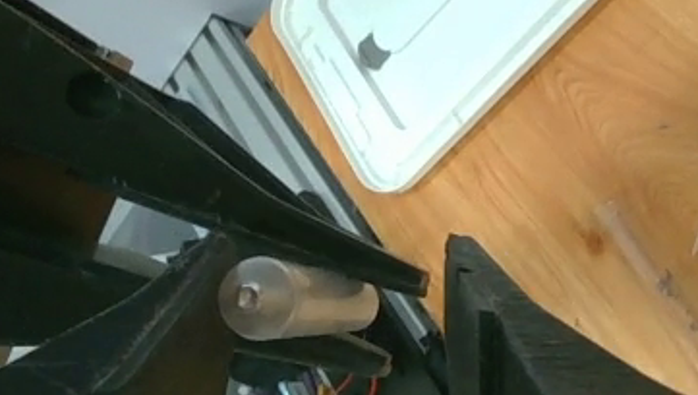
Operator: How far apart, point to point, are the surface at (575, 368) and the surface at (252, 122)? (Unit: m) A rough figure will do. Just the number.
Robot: 0.61
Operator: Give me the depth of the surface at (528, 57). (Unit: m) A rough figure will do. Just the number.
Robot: 0.51
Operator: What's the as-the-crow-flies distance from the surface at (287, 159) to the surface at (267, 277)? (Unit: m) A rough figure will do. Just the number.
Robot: 0.50
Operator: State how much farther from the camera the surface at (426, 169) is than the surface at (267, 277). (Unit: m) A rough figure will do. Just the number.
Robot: 0.40
